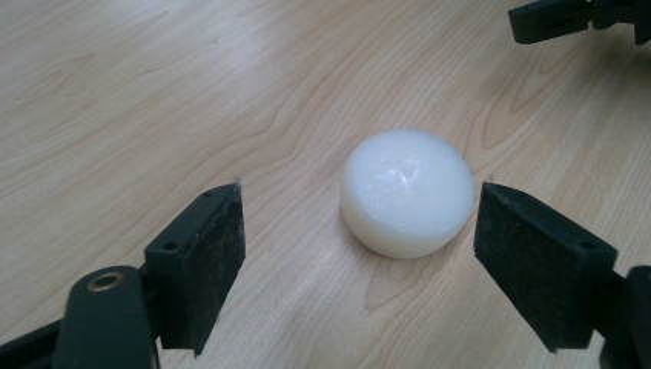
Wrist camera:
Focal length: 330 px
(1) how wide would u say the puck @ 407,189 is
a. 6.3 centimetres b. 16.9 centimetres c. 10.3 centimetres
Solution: a.
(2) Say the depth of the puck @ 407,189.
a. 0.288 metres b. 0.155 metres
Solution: b.
